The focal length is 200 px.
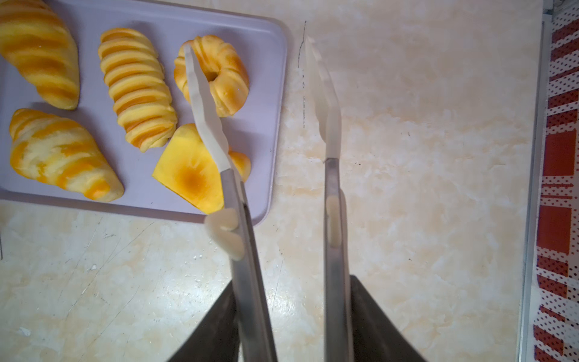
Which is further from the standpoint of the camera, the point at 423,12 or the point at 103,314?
the point at 423,12

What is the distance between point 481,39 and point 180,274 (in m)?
0.550

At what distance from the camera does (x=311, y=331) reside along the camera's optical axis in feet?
0.950

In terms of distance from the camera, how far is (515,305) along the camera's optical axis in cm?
30.4

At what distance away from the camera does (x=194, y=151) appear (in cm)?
24.0

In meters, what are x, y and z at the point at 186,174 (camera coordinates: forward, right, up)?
(0.239, -0.124, 0.004)

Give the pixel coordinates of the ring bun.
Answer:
[219,78]

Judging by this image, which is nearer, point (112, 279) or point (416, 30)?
point (112, 279)

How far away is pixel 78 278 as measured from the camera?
0.278m

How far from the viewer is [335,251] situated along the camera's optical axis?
87 mm

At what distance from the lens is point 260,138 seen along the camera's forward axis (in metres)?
0.290

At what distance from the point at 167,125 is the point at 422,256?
0.394 m

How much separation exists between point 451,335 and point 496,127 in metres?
0.297

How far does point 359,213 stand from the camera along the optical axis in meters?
0.295

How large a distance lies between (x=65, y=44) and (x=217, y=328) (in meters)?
0.397

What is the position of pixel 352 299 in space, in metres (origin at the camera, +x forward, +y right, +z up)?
(0.085, 0.025, -0.047)

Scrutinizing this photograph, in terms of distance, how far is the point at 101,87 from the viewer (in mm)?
285

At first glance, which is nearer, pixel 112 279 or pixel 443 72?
pixel 112 279
